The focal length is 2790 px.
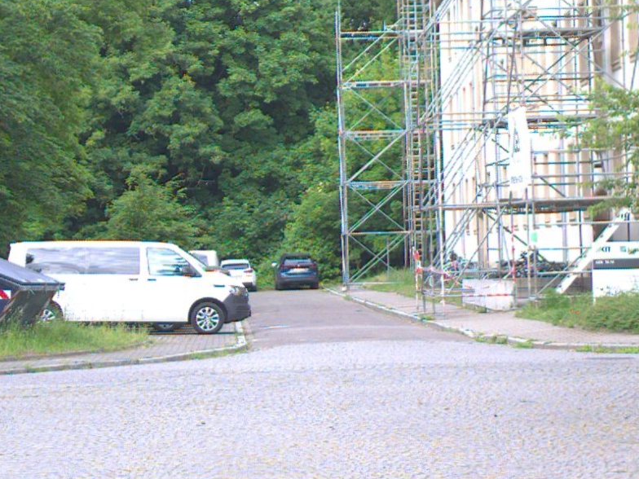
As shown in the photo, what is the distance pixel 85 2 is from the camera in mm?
75806

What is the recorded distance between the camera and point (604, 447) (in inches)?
856

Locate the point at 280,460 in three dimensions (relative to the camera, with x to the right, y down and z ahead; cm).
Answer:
(-29, 165, 2097)

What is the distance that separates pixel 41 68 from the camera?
74242 mm

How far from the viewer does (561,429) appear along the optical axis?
24.0 metres

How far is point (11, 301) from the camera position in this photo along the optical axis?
1749 inches

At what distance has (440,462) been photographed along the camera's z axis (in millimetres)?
20395

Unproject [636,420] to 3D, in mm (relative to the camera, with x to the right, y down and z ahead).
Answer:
(2811, 1598, 24854)

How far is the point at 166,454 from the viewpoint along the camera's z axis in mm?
21868

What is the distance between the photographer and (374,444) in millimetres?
22619

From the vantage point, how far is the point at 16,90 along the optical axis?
72.7 metres
